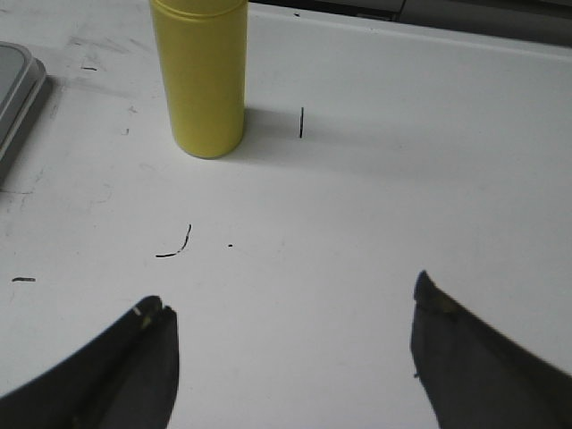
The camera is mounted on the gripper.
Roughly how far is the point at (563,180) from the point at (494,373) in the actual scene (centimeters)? 42.6 cm
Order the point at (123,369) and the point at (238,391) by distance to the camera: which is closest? the point at (123,369)
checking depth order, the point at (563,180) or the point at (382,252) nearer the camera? the point at (382,252)
